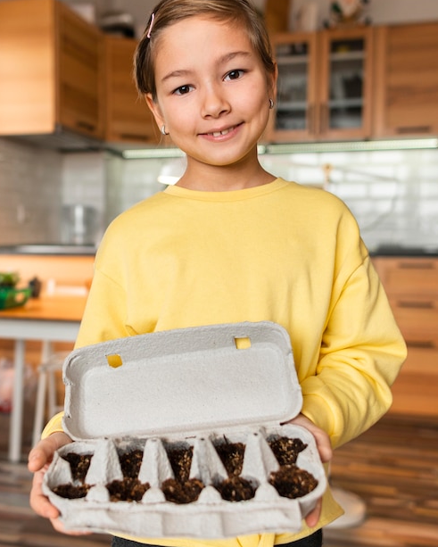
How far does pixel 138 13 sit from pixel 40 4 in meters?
1.22

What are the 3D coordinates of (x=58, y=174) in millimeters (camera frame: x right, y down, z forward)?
(-1272, -785, 4618)

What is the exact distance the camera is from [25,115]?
3.72 metres

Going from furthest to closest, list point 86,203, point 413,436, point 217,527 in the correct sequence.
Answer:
point 86,203, point 413,436, point 217,527

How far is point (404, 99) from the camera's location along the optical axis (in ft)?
12.8

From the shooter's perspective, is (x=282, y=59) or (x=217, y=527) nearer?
(x=217, y=527)

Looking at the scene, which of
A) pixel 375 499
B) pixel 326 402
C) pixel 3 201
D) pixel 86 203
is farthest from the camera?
pixel 86 203

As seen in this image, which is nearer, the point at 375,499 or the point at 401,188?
the point at 375,499

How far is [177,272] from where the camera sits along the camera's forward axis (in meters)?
0.83

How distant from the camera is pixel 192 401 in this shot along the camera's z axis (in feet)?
2.48

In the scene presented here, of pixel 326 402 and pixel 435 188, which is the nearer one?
pixel 326 402

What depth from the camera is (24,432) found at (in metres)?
3.11

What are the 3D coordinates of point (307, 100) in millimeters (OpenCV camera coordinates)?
(623, -1222, 4118)

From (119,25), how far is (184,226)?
3952mm

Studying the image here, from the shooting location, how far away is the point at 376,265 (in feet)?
11.2

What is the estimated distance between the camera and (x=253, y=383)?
748 mm

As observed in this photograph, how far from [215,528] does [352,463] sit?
2.41 meters

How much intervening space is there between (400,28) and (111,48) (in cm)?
203

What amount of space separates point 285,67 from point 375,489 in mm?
2869

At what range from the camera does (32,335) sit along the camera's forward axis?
95.7 inches

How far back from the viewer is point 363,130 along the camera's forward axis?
13.1 feet

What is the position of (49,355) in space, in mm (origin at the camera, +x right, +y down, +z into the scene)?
(-886, 429, 3050)

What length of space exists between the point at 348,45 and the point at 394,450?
2.67m
